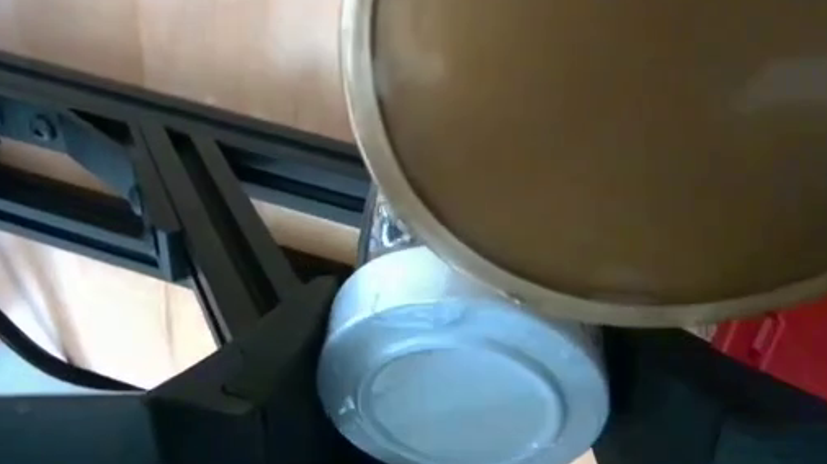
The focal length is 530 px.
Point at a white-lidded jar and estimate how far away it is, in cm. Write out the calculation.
Pixel: (463, 392)
Opposite edges: (330, 318), (592, 445)
Span in pixels = sqrt((592 - 330)**2 + (445 - 318)**2) = 291 px
True span ~ 4.4 cm
Distance from the camera = focal length * true span / span in pixels = 530 * 4.4 / 291 = 8.0 cm
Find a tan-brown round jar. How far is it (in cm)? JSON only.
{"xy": [626, 92], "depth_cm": 5.4}
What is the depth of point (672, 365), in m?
0.068
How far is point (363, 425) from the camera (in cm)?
8.3
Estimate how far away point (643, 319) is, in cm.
6.7
